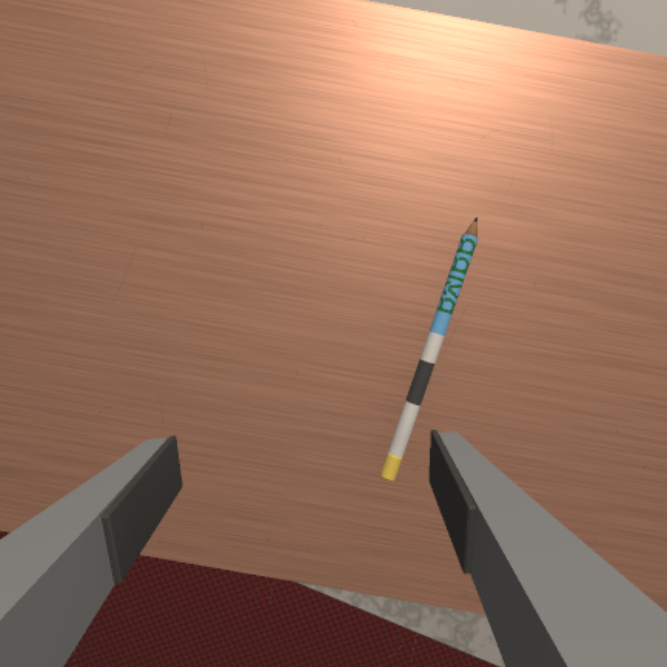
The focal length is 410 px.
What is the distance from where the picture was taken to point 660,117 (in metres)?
0.212

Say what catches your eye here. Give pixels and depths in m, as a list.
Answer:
- pen [430, 351]: 0.217 m

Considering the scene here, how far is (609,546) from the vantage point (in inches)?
8.98

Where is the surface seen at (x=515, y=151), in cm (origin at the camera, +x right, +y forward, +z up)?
(9.6, 21.7, 9.5)

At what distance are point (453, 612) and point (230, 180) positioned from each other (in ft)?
0.919

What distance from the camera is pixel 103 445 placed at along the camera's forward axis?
0.237 metres

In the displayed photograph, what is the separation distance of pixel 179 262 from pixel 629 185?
0.244 meters

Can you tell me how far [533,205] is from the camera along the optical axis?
0.715 feet

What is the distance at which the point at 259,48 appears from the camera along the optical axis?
0.719 feet

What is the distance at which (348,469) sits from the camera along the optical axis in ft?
0.761

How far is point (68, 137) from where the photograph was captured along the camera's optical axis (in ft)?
0.743

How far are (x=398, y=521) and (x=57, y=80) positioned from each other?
30.2 cm

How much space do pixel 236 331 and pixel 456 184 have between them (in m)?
0.143

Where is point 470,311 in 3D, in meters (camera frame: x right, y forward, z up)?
(0.075, 0.223, 0.011)

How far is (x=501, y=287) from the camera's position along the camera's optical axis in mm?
221
